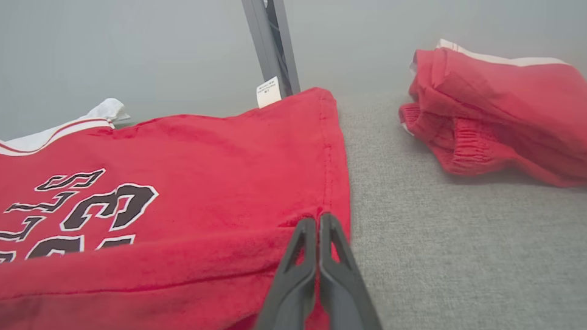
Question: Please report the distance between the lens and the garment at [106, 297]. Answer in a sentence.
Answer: The camera is separated from the garment at [106, 297] by 134 mm.

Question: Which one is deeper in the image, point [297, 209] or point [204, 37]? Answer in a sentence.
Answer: Comparing how far point [204, 37] and point [297, 209] are from the camera, the farther is point [204, 37].

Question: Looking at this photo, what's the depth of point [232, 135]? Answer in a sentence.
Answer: From the viewpoint of this photo, point [232, 135] is 276 mm away.

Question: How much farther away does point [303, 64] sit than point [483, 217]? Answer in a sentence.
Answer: The front-to-back separation from point [483, 217] back to point [303, 64] is 442 mm.

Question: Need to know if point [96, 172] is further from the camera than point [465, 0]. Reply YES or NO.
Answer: NO

